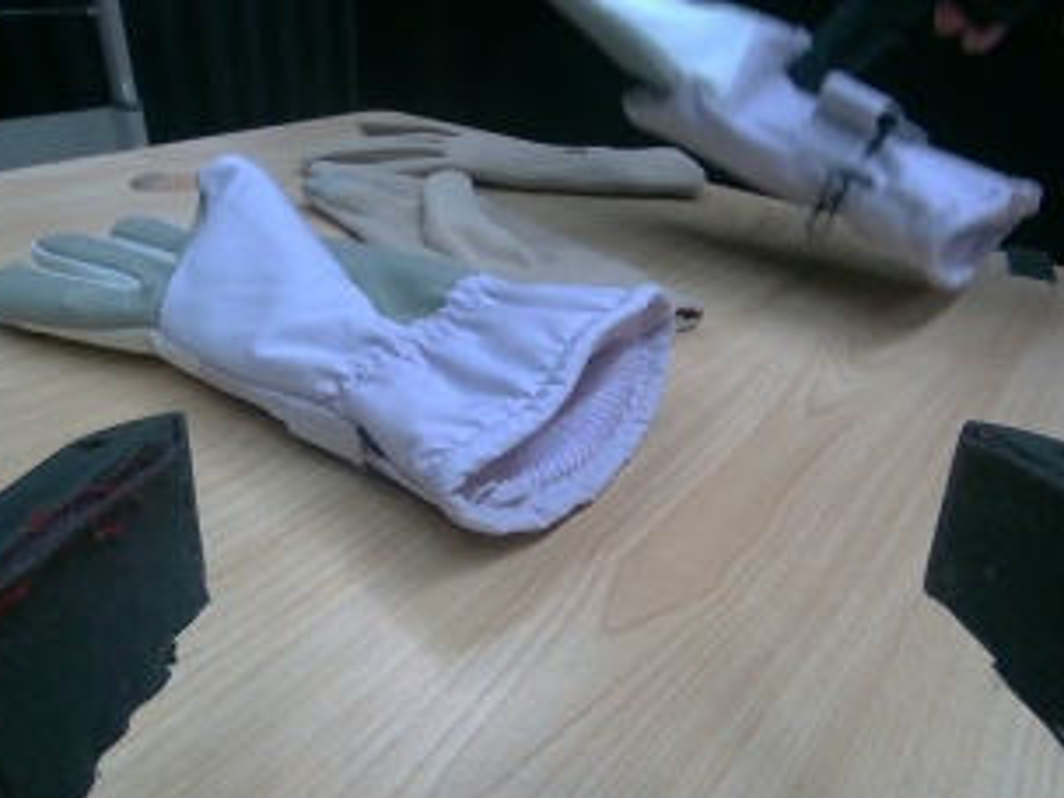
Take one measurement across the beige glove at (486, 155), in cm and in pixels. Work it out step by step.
Real span: about 23.1 cm
Endpoints: (342, 143), (705, 175)
Span in pixels = sqrt((705 - 342)^2 + (175 - 143)^2) = 364 px
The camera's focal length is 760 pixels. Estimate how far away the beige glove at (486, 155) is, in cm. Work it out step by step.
Distance = focal length * real span / span in pixels = 760 * 23.1 / 364 = 48.2 cm
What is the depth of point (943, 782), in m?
0.14
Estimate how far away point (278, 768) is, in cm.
13.9
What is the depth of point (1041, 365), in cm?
29.5
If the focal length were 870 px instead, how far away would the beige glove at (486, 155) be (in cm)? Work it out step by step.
Distance = focal length * real span / span in pixels = 870 * 23.1 / 364 = 55.2 cm
